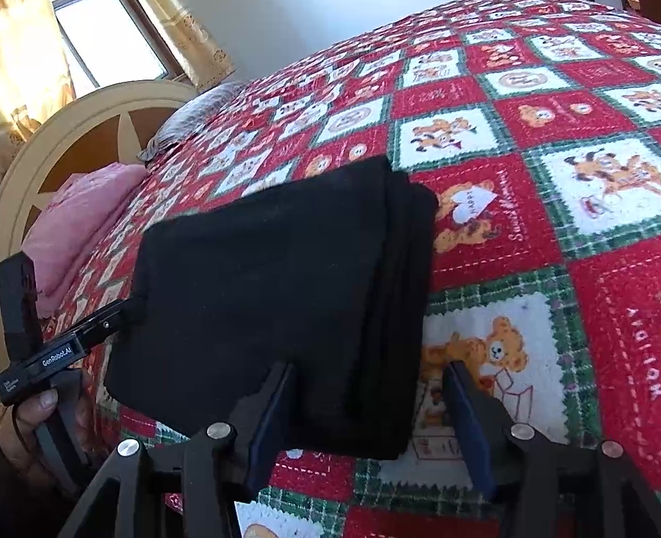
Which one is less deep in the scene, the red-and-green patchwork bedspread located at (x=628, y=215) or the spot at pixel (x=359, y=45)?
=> The red-and-green patchwork bedspread located at (x=628, y=215)
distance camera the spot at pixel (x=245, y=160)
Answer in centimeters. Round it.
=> 45 cm
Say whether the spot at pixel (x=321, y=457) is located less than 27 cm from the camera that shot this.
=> Yes
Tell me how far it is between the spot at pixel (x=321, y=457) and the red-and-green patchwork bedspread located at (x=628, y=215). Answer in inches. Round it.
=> 7 in
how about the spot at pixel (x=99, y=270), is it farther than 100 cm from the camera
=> No
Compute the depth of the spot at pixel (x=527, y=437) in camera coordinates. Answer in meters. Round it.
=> 0.06 m
